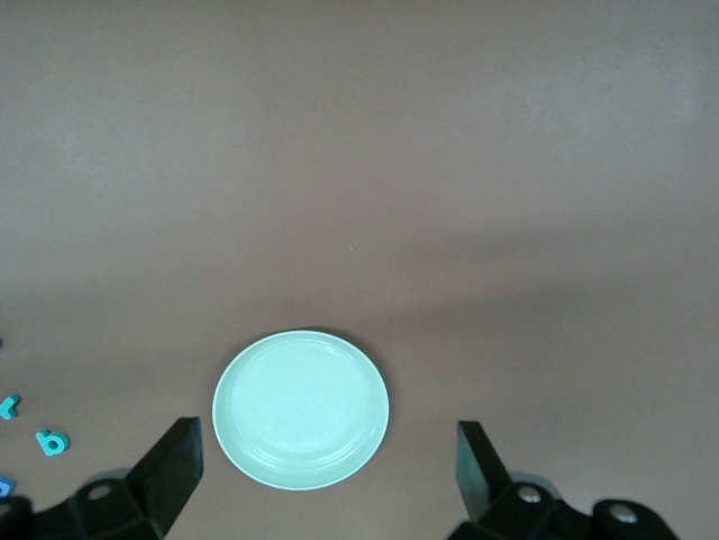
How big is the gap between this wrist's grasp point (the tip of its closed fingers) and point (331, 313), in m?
0.33

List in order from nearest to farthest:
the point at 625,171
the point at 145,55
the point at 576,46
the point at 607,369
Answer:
1. the point at 145,55
2. the point at 576,46
3. the point at 625,171
4. the point at 607,369

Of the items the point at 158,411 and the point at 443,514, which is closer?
the point at 158,411

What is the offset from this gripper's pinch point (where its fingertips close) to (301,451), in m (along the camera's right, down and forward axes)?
(-0.062, 0.157, 0.358)

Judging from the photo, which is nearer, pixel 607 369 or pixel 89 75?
pixel 89 75

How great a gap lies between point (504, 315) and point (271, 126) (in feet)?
1.10

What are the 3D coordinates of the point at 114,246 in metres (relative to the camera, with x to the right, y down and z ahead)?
(-0.266, -0.027, 0.462)

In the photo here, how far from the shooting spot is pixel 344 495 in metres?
0.55

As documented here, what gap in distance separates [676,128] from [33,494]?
33.76 inches

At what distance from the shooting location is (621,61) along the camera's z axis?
46.1cm

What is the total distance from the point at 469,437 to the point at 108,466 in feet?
1.77

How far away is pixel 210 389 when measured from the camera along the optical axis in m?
0.50

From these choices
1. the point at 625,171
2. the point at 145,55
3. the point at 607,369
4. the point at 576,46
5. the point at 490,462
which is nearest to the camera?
the point at 490,462

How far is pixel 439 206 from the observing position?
479 millimetres

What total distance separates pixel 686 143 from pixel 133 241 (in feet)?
2.04

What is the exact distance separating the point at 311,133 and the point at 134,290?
258 mm

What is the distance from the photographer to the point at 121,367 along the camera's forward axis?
1.611ft

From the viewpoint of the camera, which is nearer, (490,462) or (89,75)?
(490,462)

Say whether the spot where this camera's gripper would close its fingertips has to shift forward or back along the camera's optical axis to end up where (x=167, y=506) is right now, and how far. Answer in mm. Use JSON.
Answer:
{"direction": "back", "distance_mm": 41}

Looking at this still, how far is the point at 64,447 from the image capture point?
500 millimetres

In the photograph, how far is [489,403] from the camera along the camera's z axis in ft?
1.75

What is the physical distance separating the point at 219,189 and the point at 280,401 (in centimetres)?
24.9

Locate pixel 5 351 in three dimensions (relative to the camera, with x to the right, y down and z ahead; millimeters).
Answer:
(-396, 88, 477)

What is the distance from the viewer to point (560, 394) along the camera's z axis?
53.6 cm

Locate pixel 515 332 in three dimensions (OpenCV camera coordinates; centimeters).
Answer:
(18.2, 7.2, 51.6)

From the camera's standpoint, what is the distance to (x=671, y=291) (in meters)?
0.52

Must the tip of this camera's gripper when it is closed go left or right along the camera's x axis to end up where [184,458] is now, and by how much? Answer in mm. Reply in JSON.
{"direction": "left", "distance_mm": 45}
